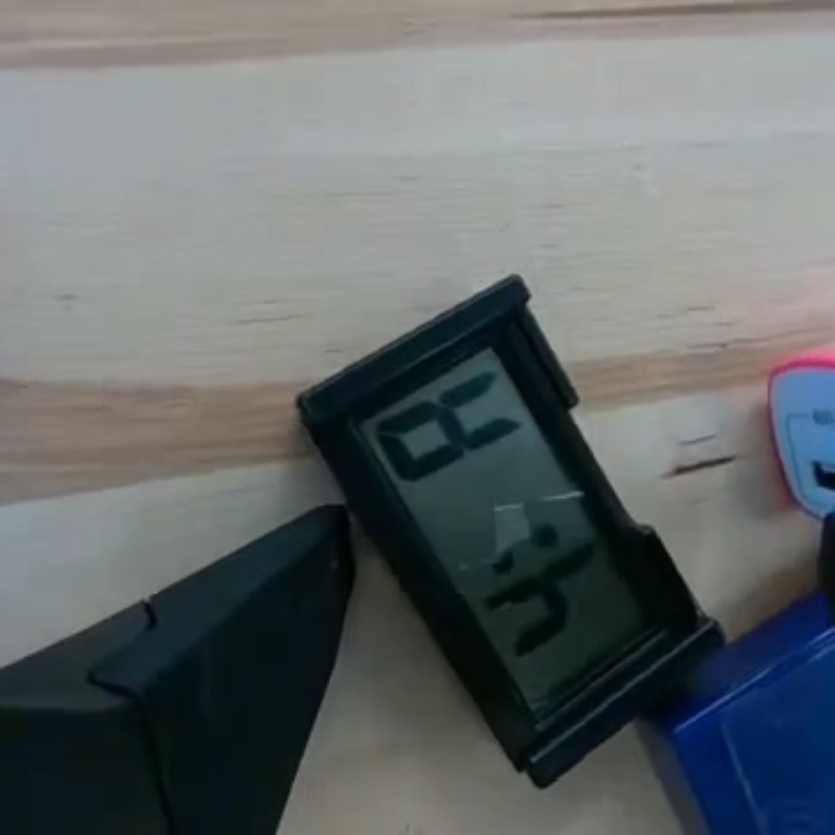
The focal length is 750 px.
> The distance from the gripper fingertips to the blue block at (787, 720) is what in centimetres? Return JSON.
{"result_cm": 3.7}
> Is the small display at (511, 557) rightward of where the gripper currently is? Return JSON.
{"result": false}
